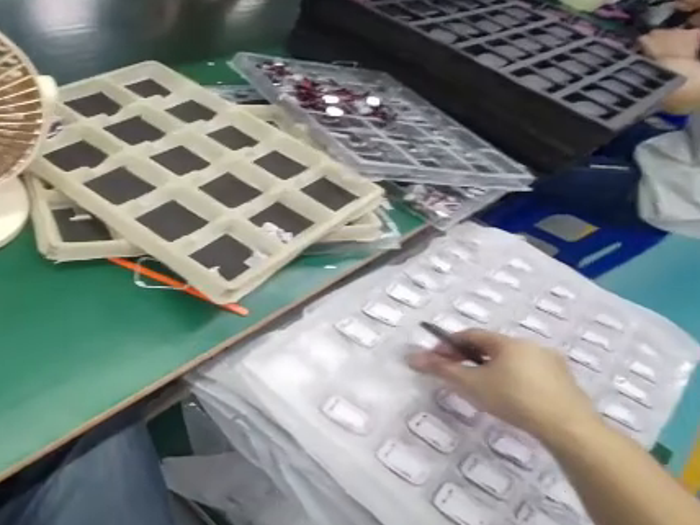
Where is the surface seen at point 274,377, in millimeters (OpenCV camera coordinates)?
(-66, 139, 487)

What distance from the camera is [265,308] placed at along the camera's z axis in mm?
429

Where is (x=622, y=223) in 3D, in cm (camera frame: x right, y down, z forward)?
(60.3, -12.4, 171.7)

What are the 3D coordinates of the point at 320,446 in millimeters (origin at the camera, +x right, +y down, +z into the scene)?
(-25, 206, 467)

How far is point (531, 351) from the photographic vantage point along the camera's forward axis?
500 mm

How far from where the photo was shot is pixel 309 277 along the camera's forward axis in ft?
1.557

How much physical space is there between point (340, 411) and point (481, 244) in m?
0.399

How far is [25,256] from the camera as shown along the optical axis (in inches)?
13.40

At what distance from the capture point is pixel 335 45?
0.794 m

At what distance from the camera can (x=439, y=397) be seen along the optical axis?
572 mm

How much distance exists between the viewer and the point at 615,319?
2.716 ft

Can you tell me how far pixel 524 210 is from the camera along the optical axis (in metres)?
1.681

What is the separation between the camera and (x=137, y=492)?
41.9 centimetres
